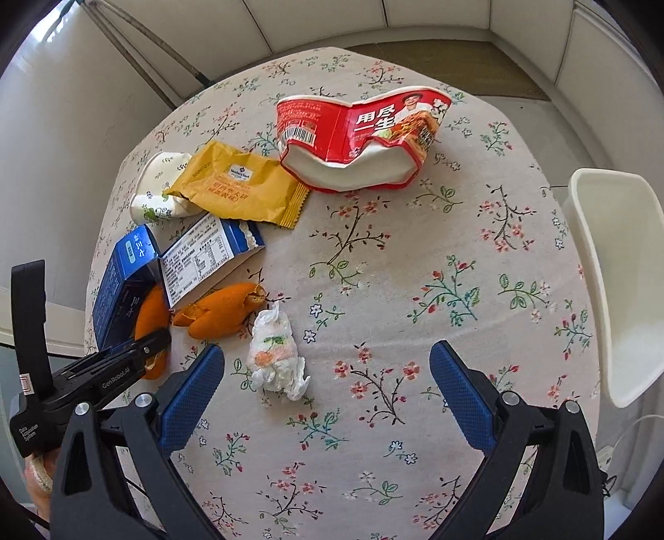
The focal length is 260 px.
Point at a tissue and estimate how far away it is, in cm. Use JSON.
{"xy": [276, 353], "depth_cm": 15.1}
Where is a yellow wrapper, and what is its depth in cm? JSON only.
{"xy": [240, 187], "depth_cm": 20.6}
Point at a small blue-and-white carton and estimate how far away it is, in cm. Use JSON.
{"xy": [203, 257], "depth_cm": 19.3}
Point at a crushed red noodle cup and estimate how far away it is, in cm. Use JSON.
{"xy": [356, 137], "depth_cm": 16.7}
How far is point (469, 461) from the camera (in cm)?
12.0
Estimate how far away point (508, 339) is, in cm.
13.6
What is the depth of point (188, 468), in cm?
16.9
